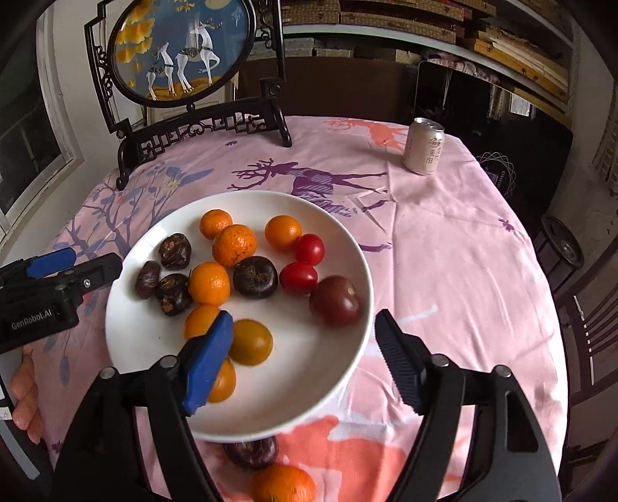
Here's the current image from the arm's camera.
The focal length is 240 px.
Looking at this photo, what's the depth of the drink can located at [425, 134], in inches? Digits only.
12.1
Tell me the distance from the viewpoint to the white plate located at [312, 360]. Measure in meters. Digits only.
0.172
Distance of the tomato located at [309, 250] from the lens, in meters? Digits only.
0.215
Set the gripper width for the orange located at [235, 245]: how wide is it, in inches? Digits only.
1.7
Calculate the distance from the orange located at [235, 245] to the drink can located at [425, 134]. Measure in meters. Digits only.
0.325
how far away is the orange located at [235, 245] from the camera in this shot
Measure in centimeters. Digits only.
20.7
